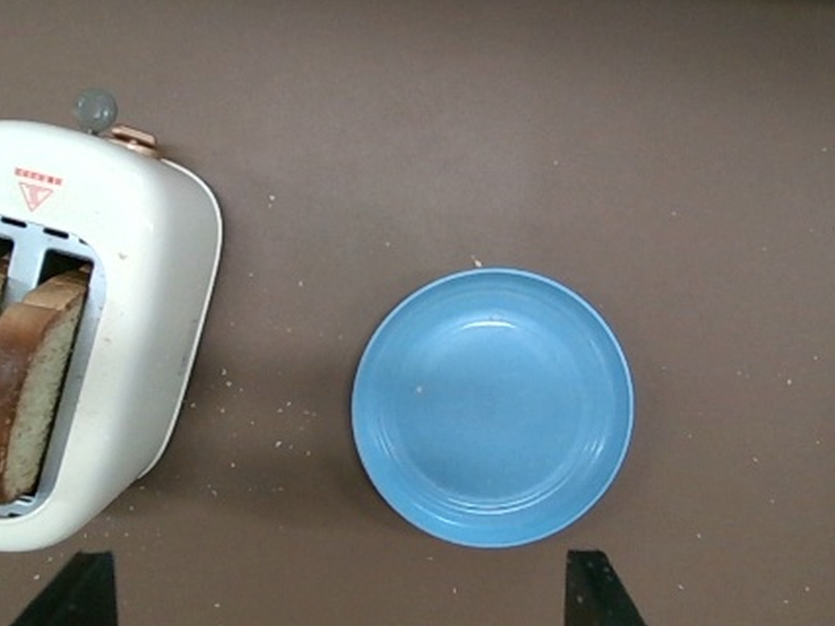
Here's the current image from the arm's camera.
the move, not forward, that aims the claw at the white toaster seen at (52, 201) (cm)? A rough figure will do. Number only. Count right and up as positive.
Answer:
-16, 8
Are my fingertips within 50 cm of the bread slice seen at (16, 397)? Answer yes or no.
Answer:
Yes
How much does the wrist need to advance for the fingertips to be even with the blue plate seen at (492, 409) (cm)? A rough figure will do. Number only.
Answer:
38
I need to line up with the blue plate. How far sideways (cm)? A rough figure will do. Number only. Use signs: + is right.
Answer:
8
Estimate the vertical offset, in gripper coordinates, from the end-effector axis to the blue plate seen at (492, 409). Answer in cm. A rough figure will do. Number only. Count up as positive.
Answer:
-7
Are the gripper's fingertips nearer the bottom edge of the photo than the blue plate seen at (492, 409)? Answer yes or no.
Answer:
Yes
